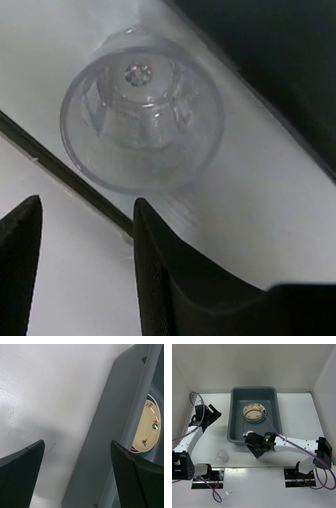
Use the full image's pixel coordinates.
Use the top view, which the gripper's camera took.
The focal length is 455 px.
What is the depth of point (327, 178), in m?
0.26
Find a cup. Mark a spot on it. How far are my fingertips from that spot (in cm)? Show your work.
Where the fingertips would meet: at (85, 207), depth ≈ 14.9 cm
Cup: at (142, 120), depth ≈ 24.7 cm
Ahead = object depth - fingertip depth = 24.7 - 14.9 = 9.8 cm
Right of the fingertips ≈ 2.7 cm
Down from the fingertips ≈ -3.5 cm
Total distance = sqrt(ahead^2 + right^2 + down^2) = sqrt(9.8^2 + 2.7^2 + (-3.5)^2) = 10.8 cm
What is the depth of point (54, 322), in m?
0.32
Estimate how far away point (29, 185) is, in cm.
26.7
